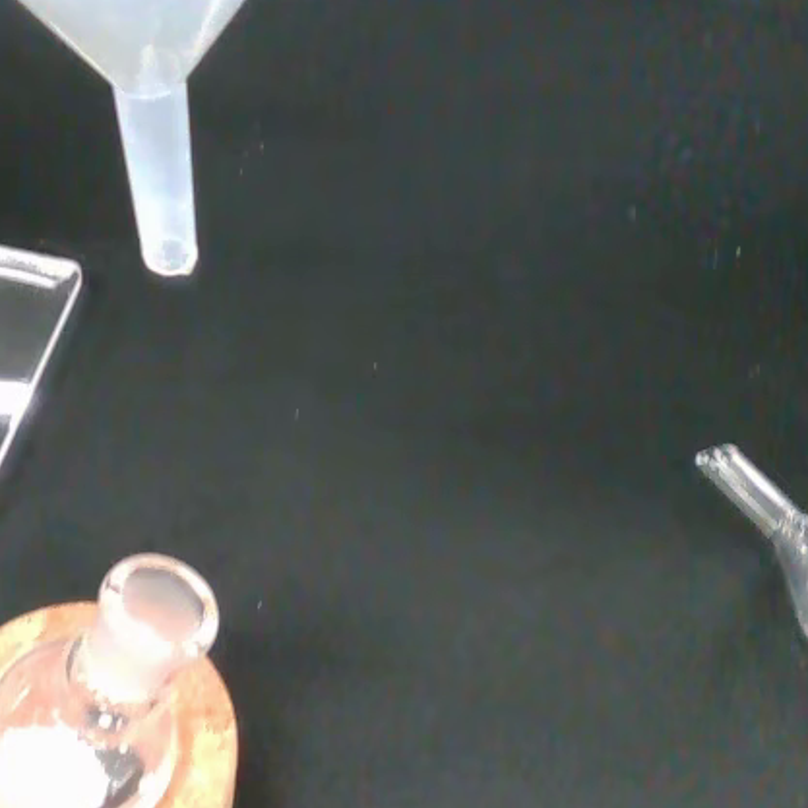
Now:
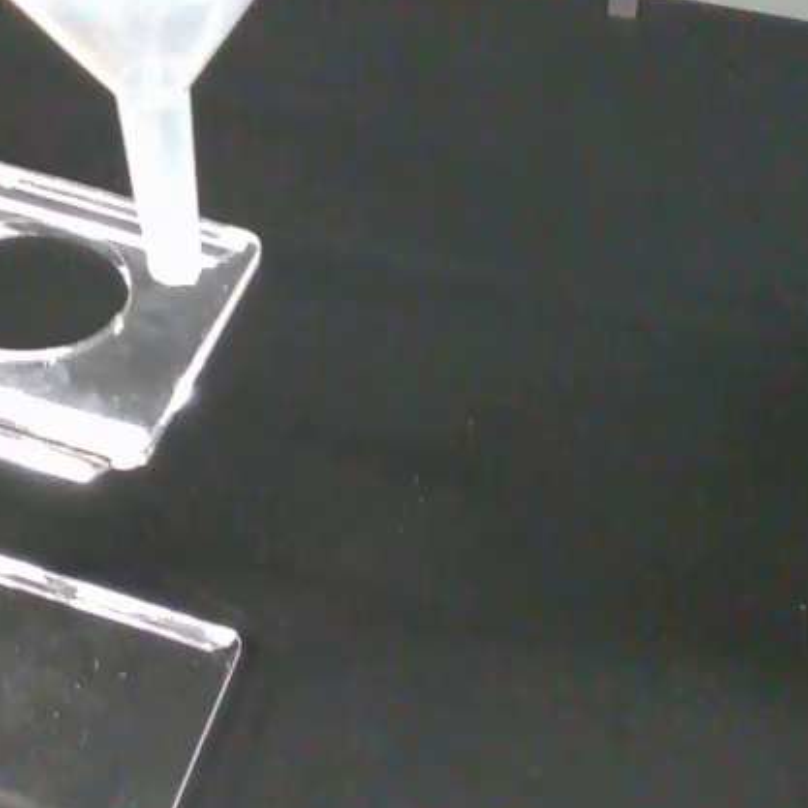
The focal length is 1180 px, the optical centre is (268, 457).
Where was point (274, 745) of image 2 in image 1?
[117, 360]
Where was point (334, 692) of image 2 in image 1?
[176, 314]
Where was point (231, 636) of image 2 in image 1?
[71, 269]
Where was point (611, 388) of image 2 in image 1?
[451, 39]
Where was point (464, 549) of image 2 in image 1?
[304, 186]
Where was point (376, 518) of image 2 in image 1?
[217, 164]
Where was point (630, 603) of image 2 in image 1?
[467, 221]
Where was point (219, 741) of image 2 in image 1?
[63, 360]
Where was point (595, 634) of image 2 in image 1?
[432, 249]
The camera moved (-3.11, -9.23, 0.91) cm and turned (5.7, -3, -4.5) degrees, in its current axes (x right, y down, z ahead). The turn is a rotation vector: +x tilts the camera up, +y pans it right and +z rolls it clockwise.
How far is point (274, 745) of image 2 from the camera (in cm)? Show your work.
In image 1: (117, 360)
Lens distortion: small
With the camera's turn undone = (117, 360) rotated by (-5.7, 3, 4.5) degrees = (183, 469)
Shift in y = 469 - 745 = -276 px
Pixels from centre = 469 - 457 = 12 px
Depth = (focal length × move down - pixels from centre × move ahead) / shift = (1180 × (-9.23) - 12 × 0.91) / (-276) = (-10891.4 - 10.92) / (-276) = -10902.32 / (-276) = 39.5 cm
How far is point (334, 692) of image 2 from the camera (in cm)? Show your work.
In image 1: (176, 314)
Lens distortion: small
With the camera's turn undone = (176, 314) rotated by (-5.7, 3, 4.5) degrees = (245, 428)
Shift in y = 428 - 692 = -264 px
Pixels from centre = 428 - 457 = -29 px
Depth = (focal length × move down - pixels from centre × move ahead) / shift = (1180 × (-9.23) - (-29) × 0.91) / (-264) = (-10891.4 - (-26.39)) / (-264) = -10865.01 / (-264) = 41.2 cm
